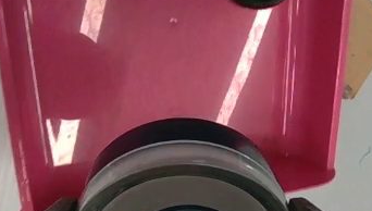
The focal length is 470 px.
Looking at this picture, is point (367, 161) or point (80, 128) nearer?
point (80, 128)

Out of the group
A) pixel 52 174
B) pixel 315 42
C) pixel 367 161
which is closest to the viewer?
pixel 52 174

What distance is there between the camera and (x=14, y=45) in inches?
7.78

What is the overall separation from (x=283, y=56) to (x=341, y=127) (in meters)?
0.13

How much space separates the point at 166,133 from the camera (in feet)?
0.41

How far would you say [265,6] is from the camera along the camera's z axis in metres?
0.16

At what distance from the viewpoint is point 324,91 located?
26.2 centimetres

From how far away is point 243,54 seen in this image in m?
0.26

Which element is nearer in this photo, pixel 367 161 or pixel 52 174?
pixel 52 174

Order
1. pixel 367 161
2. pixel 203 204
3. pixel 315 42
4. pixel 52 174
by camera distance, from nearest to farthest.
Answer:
pixel 203 204 → pixel 52 174 → pixel 315 42 → pixel 367 161

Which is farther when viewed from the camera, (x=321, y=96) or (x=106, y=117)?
(x=321, y=96)

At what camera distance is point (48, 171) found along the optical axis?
0.778ft

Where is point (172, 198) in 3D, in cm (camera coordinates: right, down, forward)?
(-0.3, 2.3, 11.3)

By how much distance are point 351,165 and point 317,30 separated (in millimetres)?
168

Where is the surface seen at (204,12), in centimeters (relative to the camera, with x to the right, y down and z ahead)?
(1.0, -4.7, 24.7)

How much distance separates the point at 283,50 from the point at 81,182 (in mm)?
133

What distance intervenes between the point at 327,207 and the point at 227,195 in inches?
11.48

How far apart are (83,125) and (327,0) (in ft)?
0.46

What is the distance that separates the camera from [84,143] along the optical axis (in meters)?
0.24

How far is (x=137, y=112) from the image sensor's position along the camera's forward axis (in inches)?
9.79

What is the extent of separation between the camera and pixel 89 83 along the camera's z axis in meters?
0.23

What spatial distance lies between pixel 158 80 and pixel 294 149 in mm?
98

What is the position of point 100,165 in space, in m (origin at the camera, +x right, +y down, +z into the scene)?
(-0.023, 0.016, 0.124)
